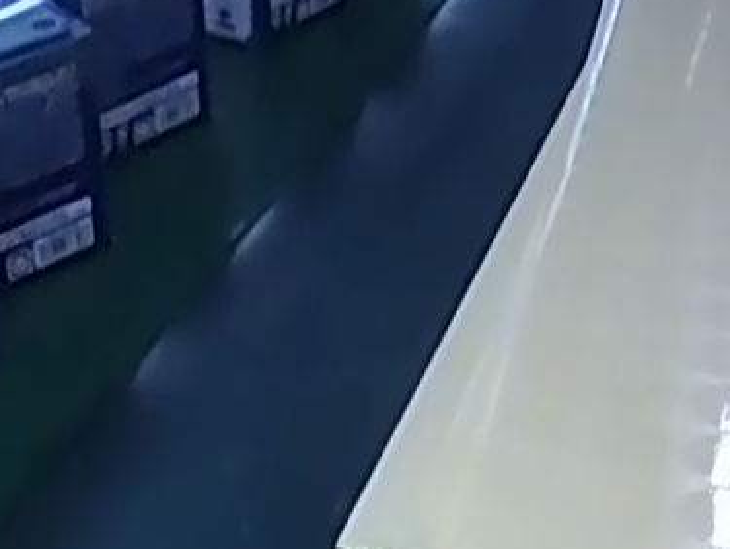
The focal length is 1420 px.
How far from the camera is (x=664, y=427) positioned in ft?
1.43

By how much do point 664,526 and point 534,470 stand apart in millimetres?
40

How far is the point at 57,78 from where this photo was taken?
0.51 meters

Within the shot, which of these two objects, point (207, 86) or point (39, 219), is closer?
point (39, 219)

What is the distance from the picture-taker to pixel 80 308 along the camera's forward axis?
539mm

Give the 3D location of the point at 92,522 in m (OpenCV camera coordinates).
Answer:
(-0.084, 0.076, 0.430)

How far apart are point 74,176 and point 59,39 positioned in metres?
0.06

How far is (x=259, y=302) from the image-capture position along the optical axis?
663mm

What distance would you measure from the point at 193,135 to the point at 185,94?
0.03 metres

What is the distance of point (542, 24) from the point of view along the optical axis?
2.253 ft

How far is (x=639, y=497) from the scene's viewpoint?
418 millimetres

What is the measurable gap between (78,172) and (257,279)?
15.9 cm

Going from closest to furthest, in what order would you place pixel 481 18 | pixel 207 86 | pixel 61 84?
pixel 61 84 < pixel 207 86 < pixel 481 18

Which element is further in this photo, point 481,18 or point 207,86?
point 481,18

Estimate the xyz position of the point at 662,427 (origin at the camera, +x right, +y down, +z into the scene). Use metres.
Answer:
(0.088, 0.046, 0.435)

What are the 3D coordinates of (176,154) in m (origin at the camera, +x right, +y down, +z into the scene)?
(-0.086, -0.055, 0.646)

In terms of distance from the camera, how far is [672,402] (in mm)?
447

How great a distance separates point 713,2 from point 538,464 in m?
0.46

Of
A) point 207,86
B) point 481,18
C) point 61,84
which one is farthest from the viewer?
point 481,18

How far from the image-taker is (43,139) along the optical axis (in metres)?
0.51

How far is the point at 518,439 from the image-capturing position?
43.0 cm

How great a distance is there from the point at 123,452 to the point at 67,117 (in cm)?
13.3
